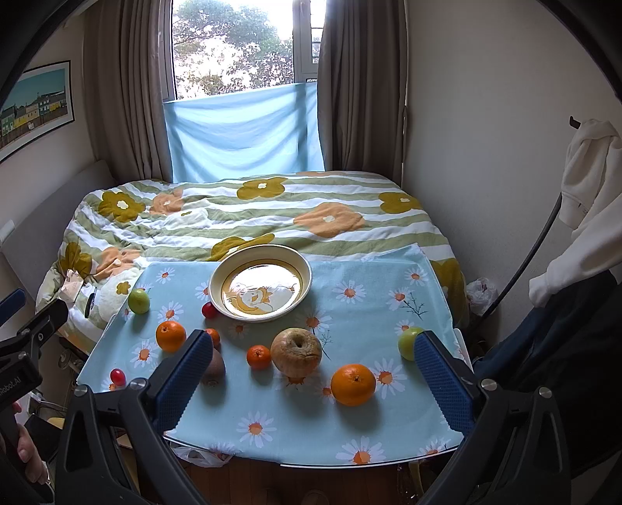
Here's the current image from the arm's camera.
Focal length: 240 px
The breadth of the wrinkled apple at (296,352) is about 7.0 centimeters.
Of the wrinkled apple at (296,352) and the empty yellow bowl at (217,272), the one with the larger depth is the empty yellow bowl.
